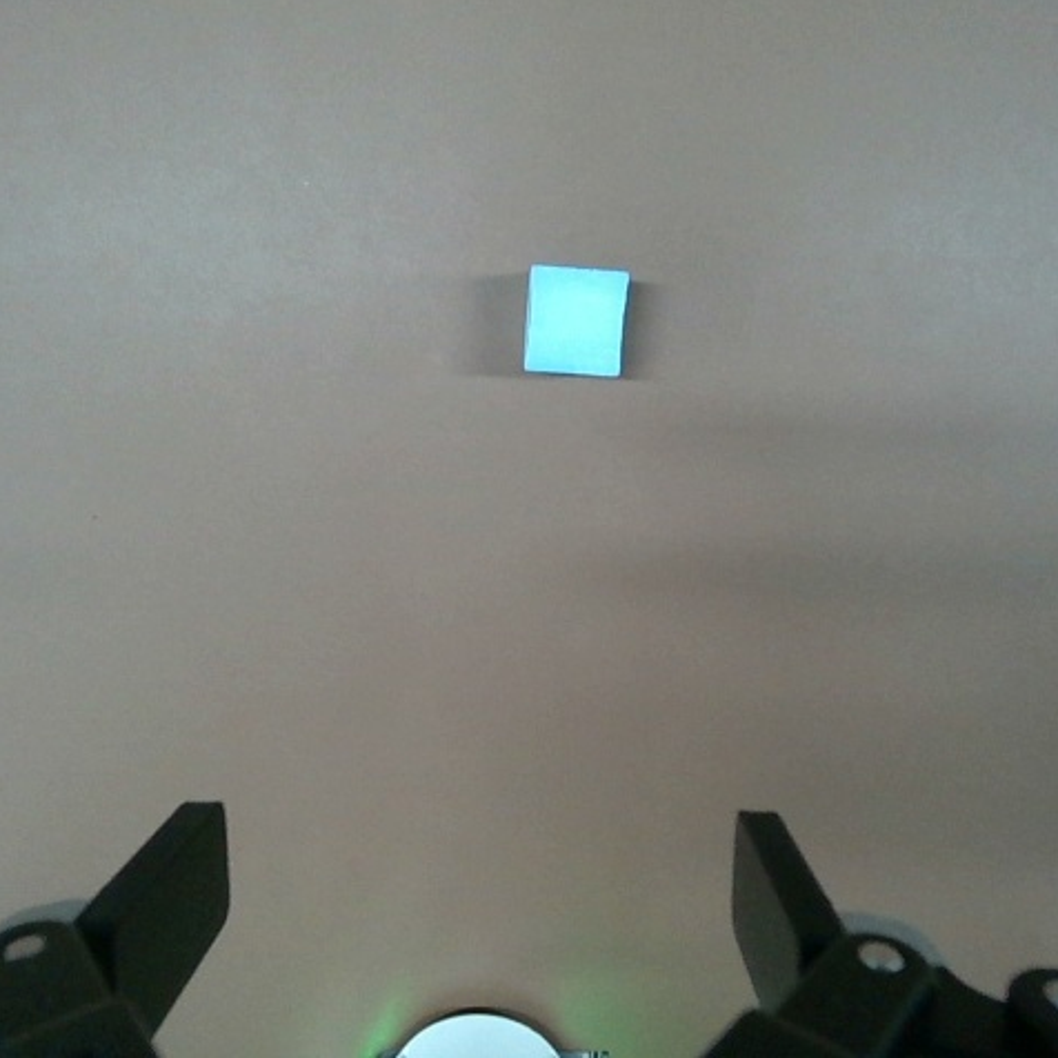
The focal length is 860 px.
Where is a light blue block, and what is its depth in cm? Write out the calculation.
Position in the image: (576, 303)
Opposite edges: (572, 375), (579, 270)
Span in pixels = √((579 - 572)² + (375 - 270)²) = 105 px
Physical span ≈ 6.1 cm
Depth = focal length · physical span / span in pixels = 860 · 6.1 / 105 = 50.0 cm
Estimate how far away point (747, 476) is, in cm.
59.2
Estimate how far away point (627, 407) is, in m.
0.581
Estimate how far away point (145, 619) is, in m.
0.612
